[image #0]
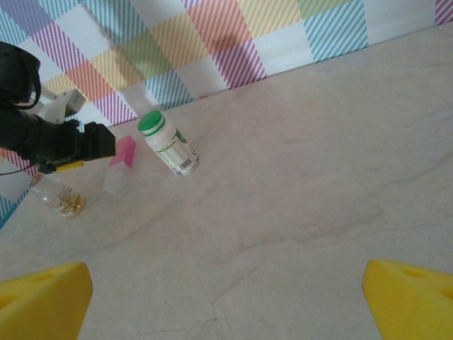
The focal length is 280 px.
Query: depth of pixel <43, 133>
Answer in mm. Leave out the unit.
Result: 387
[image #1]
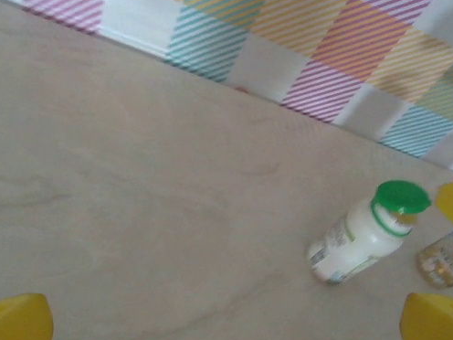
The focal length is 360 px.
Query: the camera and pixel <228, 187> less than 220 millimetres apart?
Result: No.
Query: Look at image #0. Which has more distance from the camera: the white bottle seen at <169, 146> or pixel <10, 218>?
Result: pixel <10, 218>
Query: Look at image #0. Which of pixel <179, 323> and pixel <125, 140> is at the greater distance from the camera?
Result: pixel <125, 140>
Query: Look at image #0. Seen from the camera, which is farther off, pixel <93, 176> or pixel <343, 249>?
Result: pixel <93, 176>
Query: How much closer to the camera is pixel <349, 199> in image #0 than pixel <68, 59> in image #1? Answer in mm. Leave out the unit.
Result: 101
